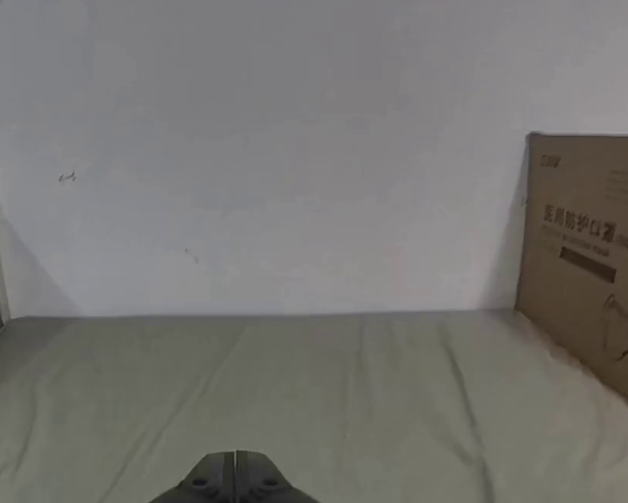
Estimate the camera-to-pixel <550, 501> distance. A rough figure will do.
Looks like 47 cm.
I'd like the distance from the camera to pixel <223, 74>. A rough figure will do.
101 cm.
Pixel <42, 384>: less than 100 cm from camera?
yes
